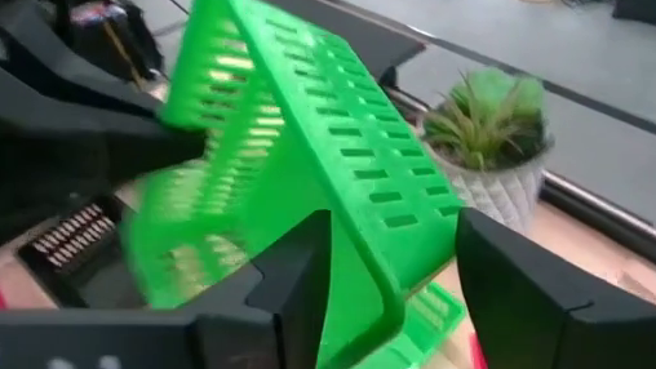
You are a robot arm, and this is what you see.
**How big is the sideways gap from the hand to the green basket at [315, 149], and which way?
a. right by 0.020 m
b. left by 0.020 m**
b. left by 0.020 m

**Relative to the claw's center line in the wrist camera, how far up or down is the green basket at [315, 149]?
a. up by 0.021 m
b. down by 0.021 m**
a. up by 0.021 m

**Report the depth value at the green basket at [315, 149].
a. 0.101 m
b. 0.162 m
c. 0.414 m
d. 0.259 m**
a. 0.101 m

